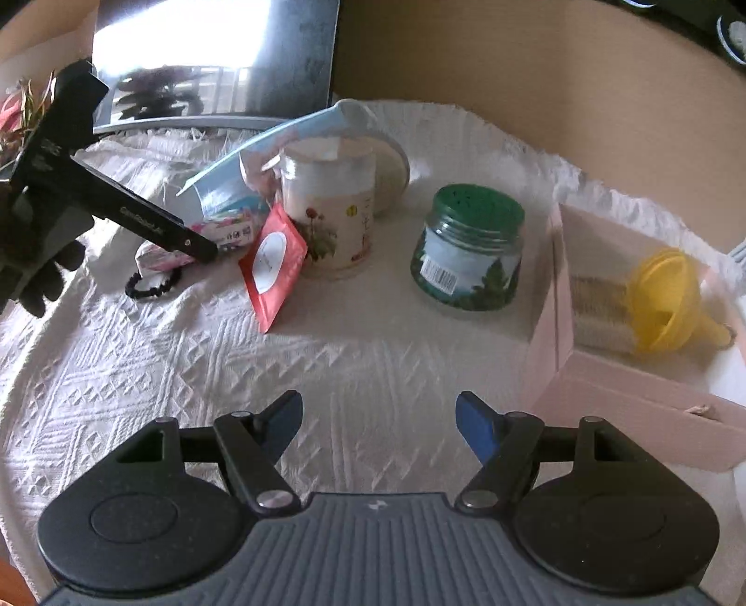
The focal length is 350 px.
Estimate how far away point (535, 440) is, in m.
0.075
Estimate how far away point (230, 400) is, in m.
0.189
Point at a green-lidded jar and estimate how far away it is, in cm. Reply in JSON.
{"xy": [470, 251], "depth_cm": 21.3}
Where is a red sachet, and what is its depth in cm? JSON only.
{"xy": [275, 261], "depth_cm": 24.1}
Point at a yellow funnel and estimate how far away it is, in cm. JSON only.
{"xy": [667, 298], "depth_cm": 20.2}
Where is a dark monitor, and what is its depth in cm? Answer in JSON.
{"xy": [210, 55], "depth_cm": 32.1}
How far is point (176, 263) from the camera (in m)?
0.263
